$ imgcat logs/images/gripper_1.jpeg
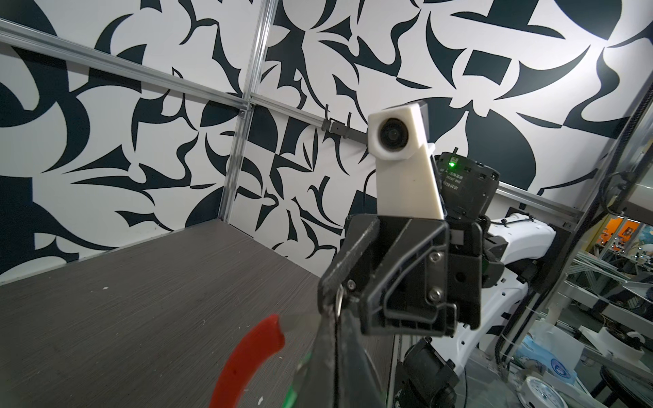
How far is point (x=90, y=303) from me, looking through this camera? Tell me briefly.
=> Point (x=90, y=303) has a depth from the camera of 43.6 cm.
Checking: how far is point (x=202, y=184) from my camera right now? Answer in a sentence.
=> The estimated depth of point (x=202, y=184) from the camera is 79.3 cm.
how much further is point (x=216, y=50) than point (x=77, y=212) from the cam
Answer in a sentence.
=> The camera's distance to point (x=216, y=50) is greater than its distance to point (x=77, y=212) by 15.6 cm.
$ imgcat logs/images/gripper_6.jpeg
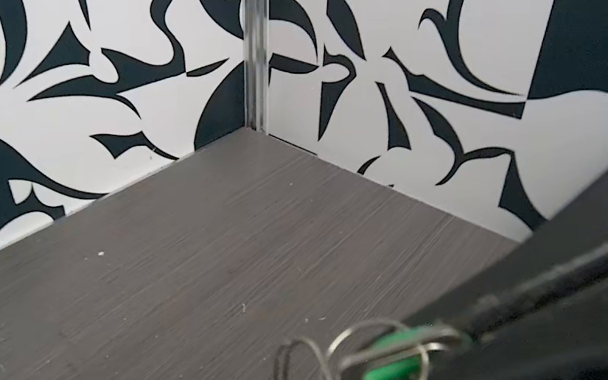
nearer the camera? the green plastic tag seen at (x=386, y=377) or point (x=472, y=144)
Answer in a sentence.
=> When the green plastic tag seen at (x=386, y=377) and point (x=472, y=144) are compared by distance to the camera, the closer is the green plastic tag seen at (x=386, y=377).
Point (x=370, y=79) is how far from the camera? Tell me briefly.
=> The range from the camera to point (x=370, y=79) is 82.4 cm.
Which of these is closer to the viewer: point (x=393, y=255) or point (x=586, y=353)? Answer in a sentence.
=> In the comparison between point (x=393, y=255) and point (x=586, y=353), the closer to the camera is point (x=586, y=353).
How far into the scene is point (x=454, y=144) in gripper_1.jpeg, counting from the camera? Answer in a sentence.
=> Along the camera's viewing axis, point (x=454, y=144) in gripper_1.jpeg is 64.1 cm out.
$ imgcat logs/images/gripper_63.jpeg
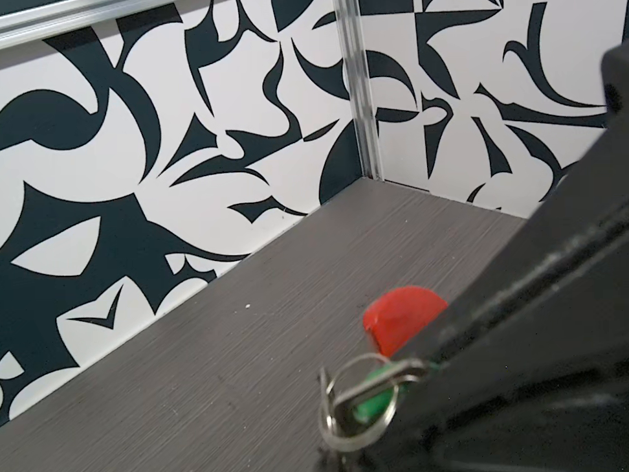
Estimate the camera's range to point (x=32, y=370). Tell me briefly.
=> The distance between the lens and point (x=32, y=370) is 63.6 cm.
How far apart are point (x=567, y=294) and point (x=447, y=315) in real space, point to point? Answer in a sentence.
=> A string stretched from point (x=567, y=294) to point (x=447, y=315) would measure 2.2 cm.
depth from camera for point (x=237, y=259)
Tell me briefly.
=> Looking through the camera, point (x=237, y=259) is about 82.6 cm away.
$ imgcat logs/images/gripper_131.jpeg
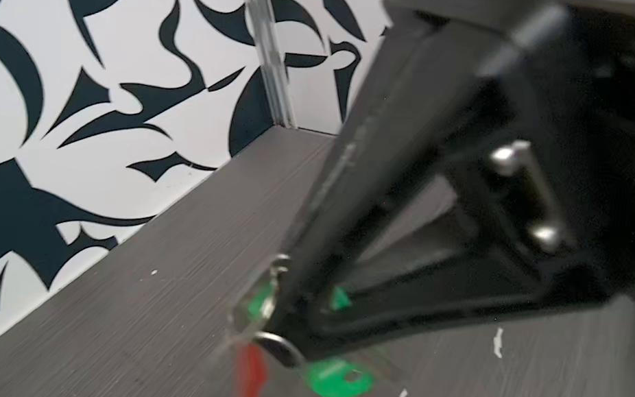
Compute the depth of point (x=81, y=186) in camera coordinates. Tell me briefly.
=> The camera is separated from point (x=81, y=186) by 70.3 cm.
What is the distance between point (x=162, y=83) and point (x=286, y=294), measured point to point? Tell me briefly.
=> Point (x=162, y=83) and point (x=286, y=294) are 74.7 cm apart.
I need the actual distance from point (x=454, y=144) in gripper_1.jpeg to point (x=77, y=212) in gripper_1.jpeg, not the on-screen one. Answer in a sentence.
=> The direct distance between point (x=454, y=144) in gripper_1.jpeg and point (x=77, y=212) in gripper_1.jpeg works out to 93.6 cm.
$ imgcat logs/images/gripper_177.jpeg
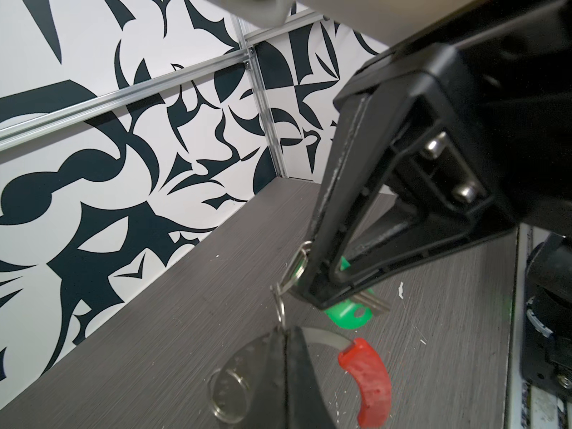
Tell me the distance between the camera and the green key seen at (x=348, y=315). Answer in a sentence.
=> The distance between the camera and the green key seen at (x=348, y=315) comes out to 11.2 cm.
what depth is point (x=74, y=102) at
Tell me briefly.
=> The z-distance from the camera to point (x=74, y=102) is 49.4 cm.
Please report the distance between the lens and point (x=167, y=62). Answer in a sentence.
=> Seen from the camera, point (x=167, y=62) lies at a depth of 61.1 cm.
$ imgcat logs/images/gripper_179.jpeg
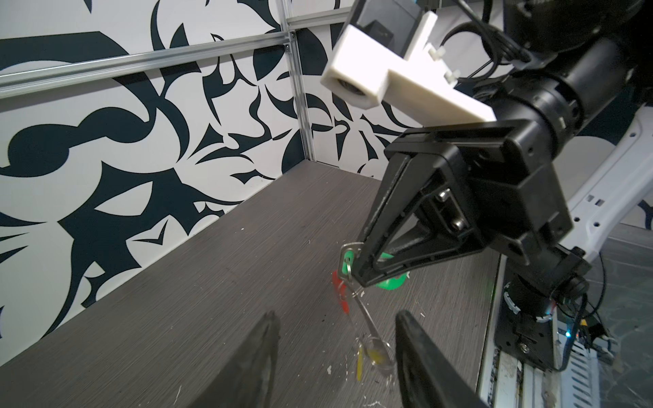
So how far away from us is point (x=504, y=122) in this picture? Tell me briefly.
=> Looking through the camera, point (x=504, y=122) is about 10.7 cm away.
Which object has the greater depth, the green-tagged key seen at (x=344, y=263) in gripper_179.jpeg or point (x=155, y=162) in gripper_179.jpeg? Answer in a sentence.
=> Measured from the camera, the farther of the green-tagged key seen at (x=344, y=263) in gripper_179.jpeg and point (x=155, y=162) in gripper_179.jpeg is point (x=155, y=162) in gripper_179.jpeg.
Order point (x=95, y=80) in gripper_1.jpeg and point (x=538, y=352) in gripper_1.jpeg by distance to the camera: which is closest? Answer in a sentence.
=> Comparing how far point (x=95, y=80) in gripper_1.jpeg and point (x=538, y=352) in gripper_1.jpeg are from the camera, the nearer is point (x=95, y=80) in gripper_1.jpeg.
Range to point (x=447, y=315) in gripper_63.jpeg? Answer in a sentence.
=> The photo places point (x=447, y=315) in gripper_63.jpeg at a depth of 8.1 cm.
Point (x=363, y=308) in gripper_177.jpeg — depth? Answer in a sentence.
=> The distance between the camera and point (x=363, y=308) in gripper_177.jpeg comes out to 11.3 cm.
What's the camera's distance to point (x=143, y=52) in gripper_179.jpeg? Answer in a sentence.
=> As far as I can tell, point (x=143, y=52) in gripper_179.jpeg is 50.4 cm from the camera.
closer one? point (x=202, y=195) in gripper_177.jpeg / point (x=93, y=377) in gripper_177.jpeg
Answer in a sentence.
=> In the depth comparison of point (x=202, y=195) in gripper_177.jpeg and point (x=93, y=377) in gripper_177.jpeg, the closer one is point (x=93, y=377) in gripper_177.jpeg.
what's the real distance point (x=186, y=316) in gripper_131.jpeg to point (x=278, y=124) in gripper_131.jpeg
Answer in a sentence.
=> Measured point to point, point (x=186, y=316) in gripper_131.jpeg and point (x=278, y=124) in gripper_131.jpeg are 51.4 cm apart.
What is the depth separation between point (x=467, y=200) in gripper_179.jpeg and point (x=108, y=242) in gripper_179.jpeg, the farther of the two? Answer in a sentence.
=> The camera's distance to point (x=108, y=242) in gripper_179.jpeg is greater than its distance to point (x=467, y=200) in gripper_179.jpeg by 40.7 cm.
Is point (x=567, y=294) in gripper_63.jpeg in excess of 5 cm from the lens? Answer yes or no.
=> yes
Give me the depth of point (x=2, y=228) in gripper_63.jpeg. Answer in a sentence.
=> The camera sees point (x=2, y=228) in gripper_63.jpeg at a depth of 57.9 cm.
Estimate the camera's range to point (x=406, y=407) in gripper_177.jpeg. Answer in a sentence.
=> The distance between the camera and point (x=406, y=407) in gripper_177.jpeg comes out to 32.5 cm.
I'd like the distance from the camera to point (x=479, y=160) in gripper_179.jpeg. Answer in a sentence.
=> Measured from the camera, point (x=479, y=160) in gripper_179.jpeg is 12.2 cm away.
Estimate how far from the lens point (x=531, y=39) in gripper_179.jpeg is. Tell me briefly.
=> Point (x=531, y=39) in gripper_179.jpeg sits 12.7 cm from the camera.
